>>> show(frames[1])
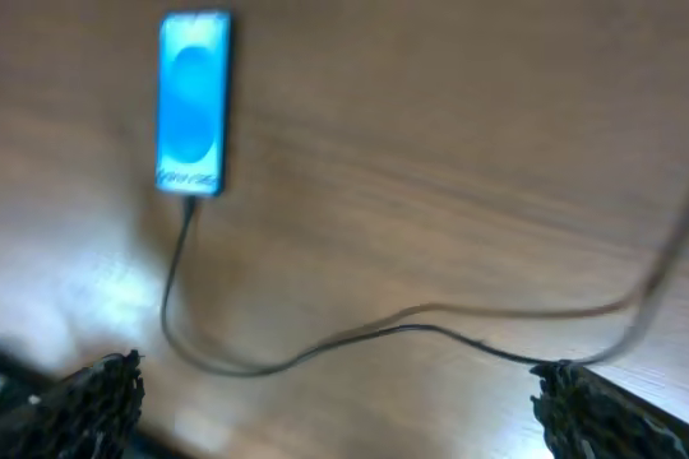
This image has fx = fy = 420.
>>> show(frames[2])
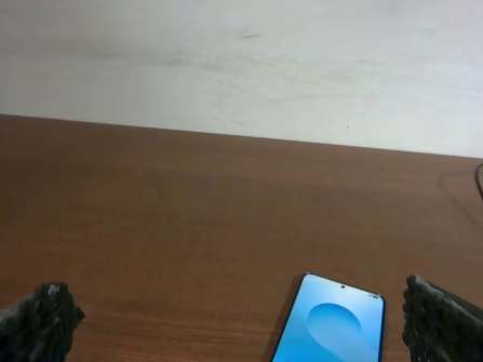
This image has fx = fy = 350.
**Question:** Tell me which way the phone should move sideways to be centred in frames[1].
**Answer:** Right

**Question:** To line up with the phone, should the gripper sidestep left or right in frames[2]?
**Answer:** Right

